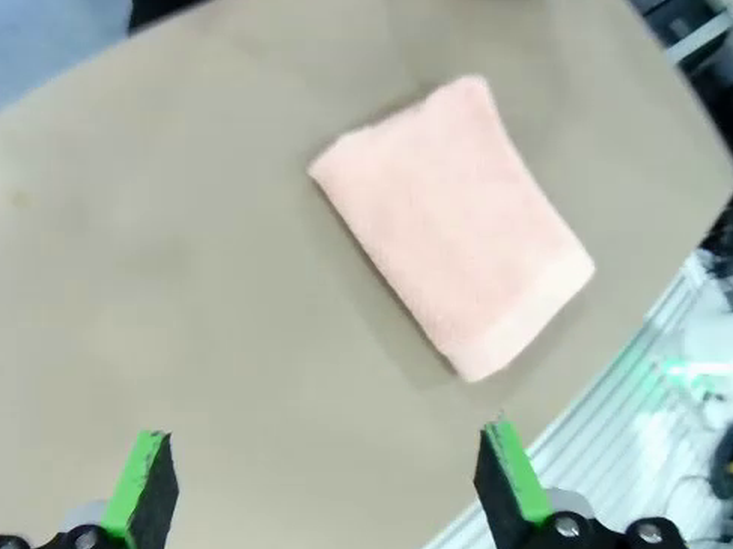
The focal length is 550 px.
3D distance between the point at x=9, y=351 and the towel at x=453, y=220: 17 inches
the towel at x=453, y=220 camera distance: 20 inches
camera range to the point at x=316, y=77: 22 inches
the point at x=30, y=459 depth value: 15 inches
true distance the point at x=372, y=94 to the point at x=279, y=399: 13 inches
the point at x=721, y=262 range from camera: 80 inches
